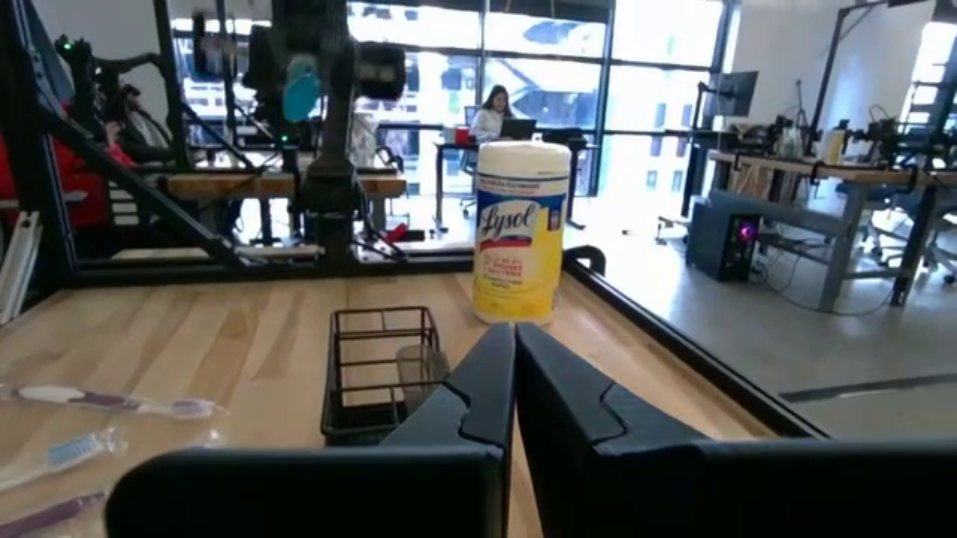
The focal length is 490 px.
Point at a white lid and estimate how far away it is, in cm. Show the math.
Pixel: (527, 159)
Opposite edges: (479, 159), (568, 159)
Apparent size = 568 - 479 = 89 px
True size ≈ 9.8 cm
Depth = focal length * true size / apparent size = 490 * 9.8 / 89 = 54.0 cm
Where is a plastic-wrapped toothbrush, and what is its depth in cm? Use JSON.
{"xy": [187, 410], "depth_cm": 39.7}
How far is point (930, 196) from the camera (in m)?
2.694
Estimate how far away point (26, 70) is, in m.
0.557
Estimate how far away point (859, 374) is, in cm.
205.3
